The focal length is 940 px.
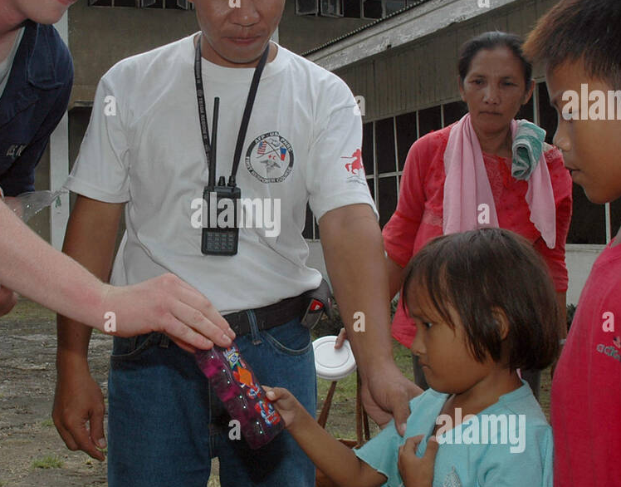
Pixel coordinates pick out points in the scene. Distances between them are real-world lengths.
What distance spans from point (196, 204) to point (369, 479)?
77 cm

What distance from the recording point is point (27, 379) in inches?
313

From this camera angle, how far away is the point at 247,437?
1.88 metres

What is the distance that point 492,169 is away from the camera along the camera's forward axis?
3.96 metres

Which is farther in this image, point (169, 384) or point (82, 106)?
point (82, 106)

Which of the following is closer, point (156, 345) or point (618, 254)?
point (618, 254)

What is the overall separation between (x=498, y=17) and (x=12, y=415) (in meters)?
6.35

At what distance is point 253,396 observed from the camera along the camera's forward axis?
1880 mm

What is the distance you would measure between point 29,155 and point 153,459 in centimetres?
98

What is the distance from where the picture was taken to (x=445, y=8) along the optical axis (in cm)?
1004

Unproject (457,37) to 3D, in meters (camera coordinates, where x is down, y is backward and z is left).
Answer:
(-2.37, -11.08, -1.68)

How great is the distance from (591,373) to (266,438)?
63cm

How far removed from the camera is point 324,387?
24.4 feet

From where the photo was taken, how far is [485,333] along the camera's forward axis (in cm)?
182

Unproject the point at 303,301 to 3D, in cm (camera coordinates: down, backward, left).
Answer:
(15, -241, 2)

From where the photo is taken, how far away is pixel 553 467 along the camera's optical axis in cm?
176

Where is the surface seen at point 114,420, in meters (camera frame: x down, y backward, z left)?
(0.44, -2.30, 0.48)

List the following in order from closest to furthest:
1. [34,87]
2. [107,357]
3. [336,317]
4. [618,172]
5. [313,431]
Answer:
[618,172] → [313,431] → [34,87] → [107,357] → [336,317]

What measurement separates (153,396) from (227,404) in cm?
43

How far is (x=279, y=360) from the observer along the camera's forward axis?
7.57ft

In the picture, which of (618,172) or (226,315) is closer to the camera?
(618,172)

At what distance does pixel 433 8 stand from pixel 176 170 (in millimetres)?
8410

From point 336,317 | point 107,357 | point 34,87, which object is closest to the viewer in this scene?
point 34,87
